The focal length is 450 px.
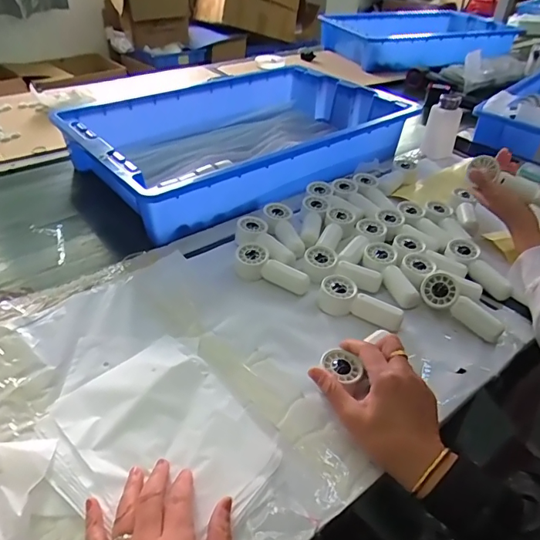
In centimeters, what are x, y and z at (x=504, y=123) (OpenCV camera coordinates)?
(50.4, -31.4, 96.0)

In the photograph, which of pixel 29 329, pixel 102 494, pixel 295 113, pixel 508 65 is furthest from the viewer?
pixel 508 65

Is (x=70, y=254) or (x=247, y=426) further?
(x=70, y=254)

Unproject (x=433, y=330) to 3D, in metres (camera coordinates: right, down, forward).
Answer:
(0.208, 0.077, 0.569)

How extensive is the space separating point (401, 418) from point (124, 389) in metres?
0.280

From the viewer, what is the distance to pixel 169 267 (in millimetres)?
640

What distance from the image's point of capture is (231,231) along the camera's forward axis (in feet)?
2.279

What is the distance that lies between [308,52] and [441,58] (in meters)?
0.501

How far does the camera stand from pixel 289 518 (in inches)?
15.42

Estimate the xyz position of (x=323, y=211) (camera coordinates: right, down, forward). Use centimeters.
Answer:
(8.8, -9.5, 73.1)

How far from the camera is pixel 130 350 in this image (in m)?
0.520

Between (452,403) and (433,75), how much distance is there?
52.02 inches

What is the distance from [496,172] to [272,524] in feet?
1.906

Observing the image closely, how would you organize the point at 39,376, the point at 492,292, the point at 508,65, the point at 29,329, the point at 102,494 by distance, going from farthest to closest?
1. the point at 508,65
2. the point at 492,292
3. the point at 29,329
4. the point at 39,376
5. the point at 102,494

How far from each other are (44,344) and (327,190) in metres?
0.494

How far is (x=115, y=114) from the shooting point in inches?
35.95

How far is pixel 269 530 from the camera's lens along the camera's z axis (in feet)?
1.250

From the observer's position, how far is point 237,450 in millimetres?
426

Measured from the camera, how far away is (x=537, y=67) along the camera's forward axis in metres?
1.310

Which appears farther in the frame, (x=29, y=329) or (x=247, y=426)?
(x=29, y=329)

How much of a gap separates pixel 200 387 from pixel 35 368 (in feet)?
0.615

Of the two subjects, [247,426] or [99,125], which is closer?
[247,426]

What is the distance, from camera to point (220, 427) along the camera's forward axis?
44.5 centimetres
